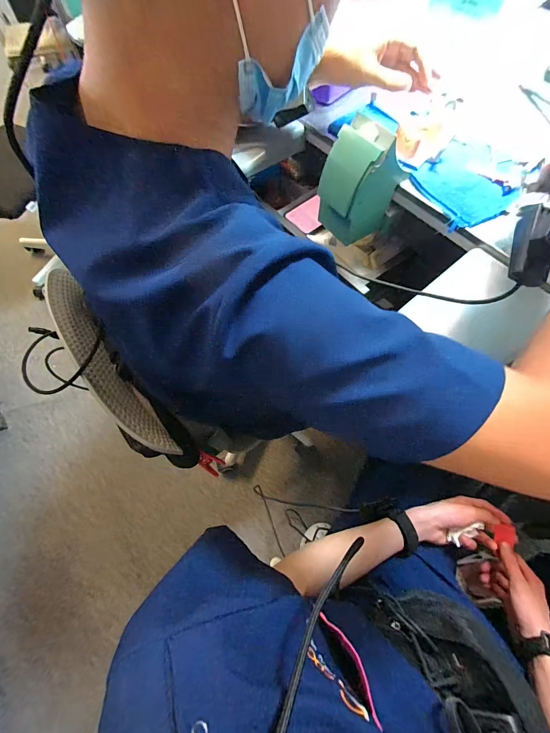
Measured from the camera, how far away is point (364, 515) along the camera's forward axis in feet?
1.758

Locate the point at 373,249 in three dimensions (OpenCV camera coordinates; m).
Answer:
(0.179, -0.211, 0.558)

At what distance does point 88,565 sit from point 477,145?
1.270 meters

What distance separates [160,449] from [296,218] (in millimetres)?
480

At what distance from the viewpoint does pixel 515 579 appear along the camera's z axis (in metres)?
0.476

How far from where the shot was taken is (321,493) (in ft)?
3.278

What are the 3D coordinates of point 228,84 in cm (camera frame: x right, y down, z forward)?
(-3.4, -20.7, 22.8)

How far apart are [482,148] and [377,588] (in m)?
0.671

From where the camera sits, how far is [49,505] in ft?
2.860

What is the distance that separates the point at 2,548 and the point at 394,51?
128.3 cm

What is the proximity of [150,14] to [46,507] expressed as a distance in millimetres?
1087

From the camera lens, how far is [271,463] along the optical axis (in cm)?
102.2

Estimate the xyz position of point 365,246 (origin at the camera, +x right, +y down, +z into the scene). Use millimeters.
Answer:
(165, -218, 561)

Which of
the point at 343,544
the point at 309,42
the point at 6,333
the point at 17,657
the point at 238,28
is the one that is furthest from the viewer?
the point at 6,333

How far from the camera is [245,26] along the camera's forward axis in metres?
0.201

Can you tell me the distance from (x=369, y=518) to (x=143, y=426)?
404 mm

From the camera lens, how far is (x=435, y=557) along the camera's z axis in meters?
0.505

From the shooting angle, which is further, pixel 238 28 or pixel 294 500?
pixel 294 500

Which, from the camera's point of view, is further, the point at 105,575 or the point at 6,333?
the point at 6,333

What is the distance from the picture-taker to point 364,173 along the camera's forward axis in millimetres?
401

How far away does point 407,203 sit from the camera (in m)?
0.456

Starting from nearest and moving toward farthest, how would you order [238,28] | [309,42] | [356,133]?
[238,28] < [309,42] < [356,133]

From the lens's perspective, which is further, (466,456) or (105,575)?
(105,575)
